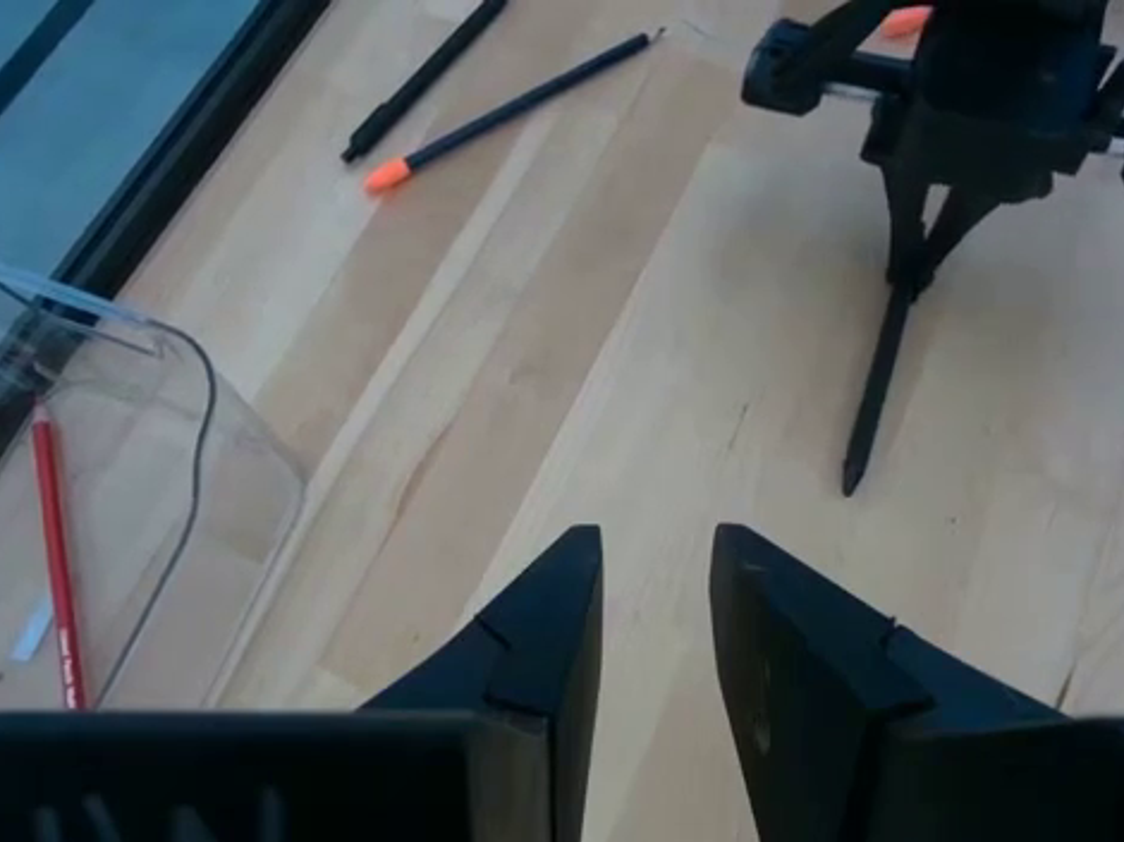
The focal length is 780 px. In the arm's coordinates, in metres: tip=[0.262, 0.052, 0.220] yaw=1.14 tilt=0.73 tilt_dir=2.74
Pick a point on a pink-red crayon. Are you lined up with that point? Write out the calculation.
Pink-red crayon: pixel (49, 539)
Going straight down, the gripper lands at: (624, 689)
Error right in the picture ≈ -0.262 m
Error up in the picture ≈ 0.065 m
Picture right, in the arm's axes = (cos(yaw), sin(yaw)) = (cos(1.14), sin(1.14)) = (0.418, 0.909)
Picture up, in the arm's axes = (-sin(yaw), cos(yaw)) = (-0.909, 0.418)
Move = error right × picture right + error up × picture up = -0.262 × (0.418, 0.909) + 0.065 × (-0.909, 0.418) = (-0.169, -0.211) m
New position = tip + move = (0.262, 0.052) + (-0.169, -0.211) = (0.093, -0.159) m
Length of the move = √((-0.169)² + (-0.211)²) = 0.270 m
Lined up (within 0.02 m)? 0.270 ≥ 0.02, so no
